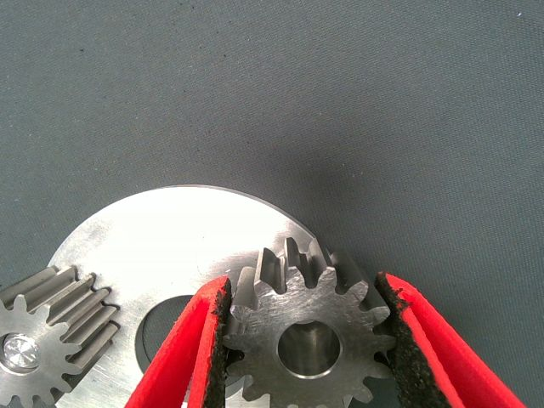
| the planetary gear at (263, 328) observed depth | 0.08 metres |
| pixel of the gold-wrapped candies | not in frame |
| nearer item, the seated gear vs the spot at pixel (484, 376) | the spot at pixel (484, 376) |
